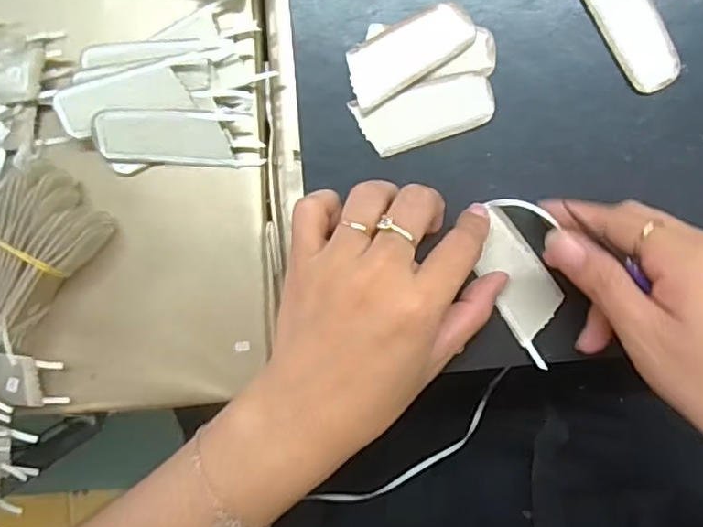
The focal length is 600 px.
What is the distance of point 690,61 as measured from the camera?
283 millimetres

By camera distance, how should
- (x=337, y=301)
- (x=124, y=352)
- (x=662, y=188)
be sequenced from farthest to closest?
(x=124, y=352), (x=662, y=188), (x=337, y=301)

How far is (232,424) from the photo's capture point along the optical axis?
0.922 ft

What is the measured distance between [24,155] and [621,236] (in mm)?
314

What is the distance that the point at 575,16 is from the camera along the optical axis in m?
0.290

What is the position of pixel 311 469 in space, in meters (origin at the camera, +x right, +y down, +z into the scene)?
(-0.015, 0.087, 0.272)

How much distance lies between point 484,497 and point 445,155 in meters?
0.227

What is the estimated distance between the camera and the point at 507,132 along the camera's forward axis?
0.992ft

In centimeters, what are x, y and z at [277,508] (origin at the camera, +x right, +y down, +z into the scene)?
(-3.0, 10.3, 27.5)

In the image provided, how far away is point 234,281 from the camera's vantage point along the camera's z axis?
13.69 inches

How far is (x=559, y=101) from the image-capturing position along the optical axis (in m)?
0.298

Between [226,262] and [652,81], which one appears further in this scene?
[226,262]

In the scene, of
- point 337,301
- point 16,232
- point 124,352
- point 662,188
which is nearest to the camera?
point 337,301

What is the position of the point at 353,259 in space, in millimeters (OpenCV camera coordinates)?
(2, -2, 266)

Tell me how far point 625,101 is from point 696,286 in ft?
0.377

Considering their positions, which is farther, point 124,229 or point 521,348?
point 124,229

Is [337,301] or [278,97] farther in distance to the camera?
[278,97]

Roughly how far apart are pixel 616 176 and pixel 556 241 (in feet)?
0.245

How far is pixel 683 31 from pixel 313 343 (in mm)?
242

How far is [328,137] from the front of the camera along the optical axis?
1.036ft

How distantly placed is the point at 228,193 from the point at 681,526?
1.141ft

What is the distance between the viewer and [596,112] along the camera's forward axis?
296 millimetres

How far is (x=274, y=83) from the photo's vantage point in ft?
1.132
